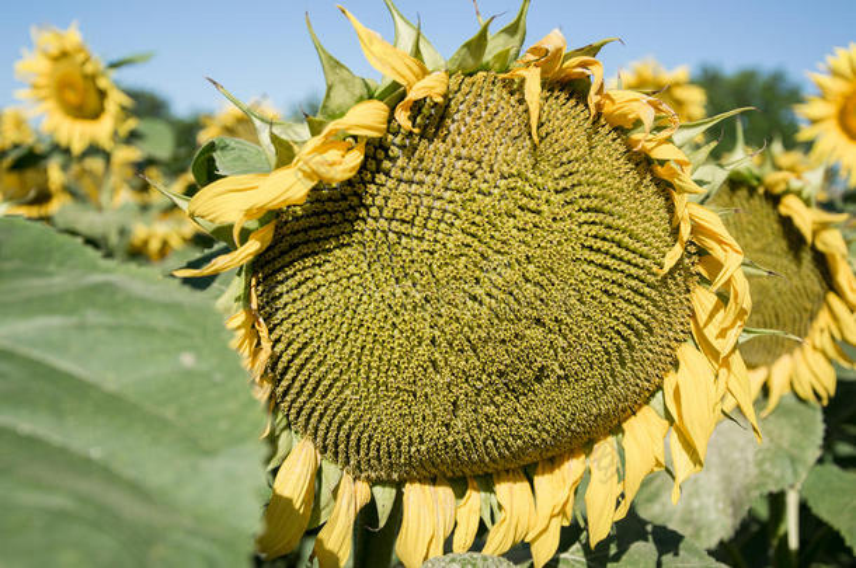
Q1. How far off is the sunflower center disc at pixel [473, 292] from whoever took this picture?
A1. 19.6 in.

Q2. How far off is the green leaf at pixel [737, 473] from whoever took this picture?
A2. 29.4 in.

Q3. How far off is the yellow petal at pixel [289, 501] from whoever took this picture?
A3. 20.9 in.

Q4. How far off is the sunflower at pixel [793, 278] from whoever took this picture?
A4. 29.7 in.

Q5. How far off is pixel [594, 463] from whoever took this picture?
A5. 22.4 in.

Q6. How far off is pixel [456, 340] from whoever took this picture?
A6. 19.6 in.

